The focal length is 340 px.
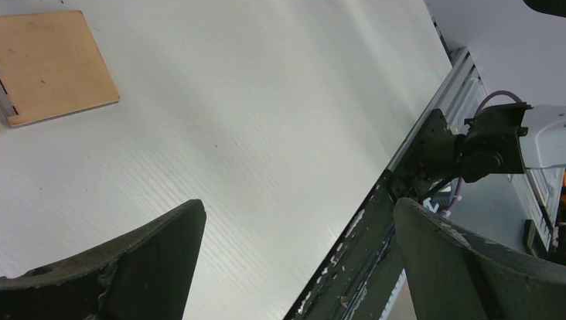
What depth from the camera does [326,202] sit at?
14.92 inches

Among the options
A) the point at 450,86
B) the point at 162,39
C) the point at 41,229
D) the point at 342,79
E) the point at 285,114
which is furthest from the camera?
the point at 450,86

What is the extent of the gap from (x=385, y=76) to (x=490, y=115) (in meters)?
0.148

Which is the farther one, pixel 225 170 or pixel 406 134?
pixel 406 134

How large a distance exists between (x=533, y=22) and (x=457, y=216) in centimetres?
36.7

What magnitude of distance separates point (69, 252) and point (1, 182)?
60mm

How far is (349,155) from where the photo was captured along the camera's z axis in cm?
41.0

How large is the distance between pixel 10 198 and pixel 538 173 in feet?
3.415

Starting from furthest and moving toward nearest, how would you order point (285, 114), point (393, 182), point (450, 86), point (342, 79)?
point (450, 86) > point (393, 182) > point (342, 79) > point (285, 114)

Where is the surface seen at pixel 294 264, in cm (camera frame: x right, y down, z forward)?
(1.2, 10.8, 34.3)

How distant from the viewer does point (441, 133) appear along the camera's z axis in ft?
1.752

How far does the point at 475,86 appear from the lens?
2.148 ft

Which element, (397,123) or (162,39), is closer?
(162,39)

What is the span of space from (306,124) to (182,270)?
270 millimetres

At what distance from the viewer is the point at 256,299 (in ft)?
1.026

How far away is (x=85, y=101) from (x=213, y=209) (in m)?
0.128

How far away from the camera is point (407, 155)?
0.475 meters

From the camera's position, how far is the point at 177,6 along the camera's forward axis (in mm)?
300

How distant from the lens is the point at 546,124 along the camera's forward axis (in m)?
0.350

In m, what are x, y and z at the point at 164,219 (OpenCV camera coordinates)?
(-0.039, 0.020, 0.114)

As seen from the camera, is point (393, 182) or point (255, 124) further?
point (393, 182)

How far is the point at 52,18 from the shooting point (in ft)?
0.771

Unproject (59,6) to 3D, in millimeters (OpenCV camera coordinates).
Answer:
(-159, -109, 247)
